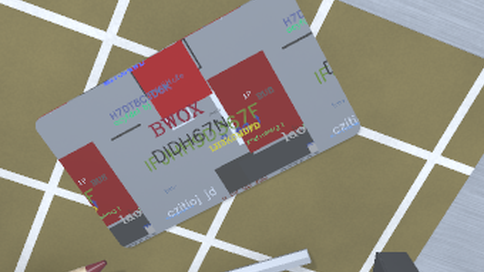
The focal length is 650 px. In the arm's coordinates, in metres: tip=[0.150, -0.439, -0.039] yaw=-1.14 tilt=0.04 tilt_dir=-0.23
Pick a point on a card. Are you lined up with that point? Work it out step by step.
Card: at (201, 118)
Spot straight below the gripper: (165, 153)
Offset right in the picture ≈ 0.011 m
Offset up in the picture ≈ 0.012 m
Picture right, in the arm's axes = (cos(yaw), sin(yaw)) = (cos(-1.14), sin(-1.14)) = (0.418, -0.909)
Picture up, in the arm's axes = (-sin(yaw), cos(yaw)) = (0.909, 0.418)
Move = offset right × picture right + offset up × picture up = 0.011 × (0.418, -0.909) + 0.012 × (0.909, 0.418) = (0.016, -0.005) m
Goal = tip + move = (0.150, -0.439) + (0.016, -0.005) = (0.166, -0.444) m
Distance to move = √(0.016² + (-0.005)²) = 0.017 m
Lined up (within 0.02 m)? 0.017 < 0.02, so yes
